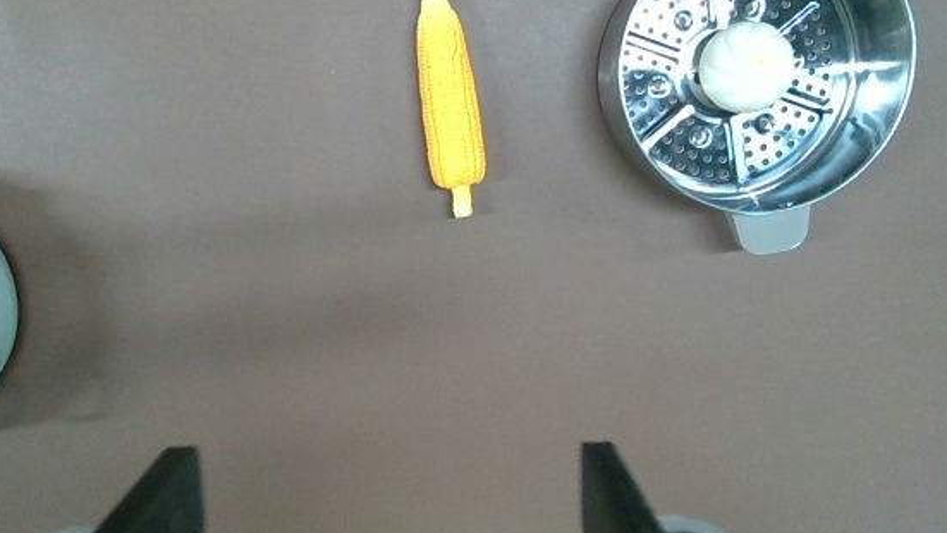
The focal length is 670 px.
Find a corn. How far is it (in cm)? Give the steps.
Location: (454, 147)
Edges: (422, 102), (476, 94)
Size in pixels = √((476 - 422)² + (102 - 94)²) = 55 px
Real size ≈ 4.8 cm
Distance = focal length × real size / size in pixels = 670 × 4.8 / 55 = 58.5 cm
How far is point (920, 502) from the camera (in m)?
0.662
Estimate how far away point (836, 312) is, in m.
0.634
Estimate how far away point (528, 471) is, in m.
0.665
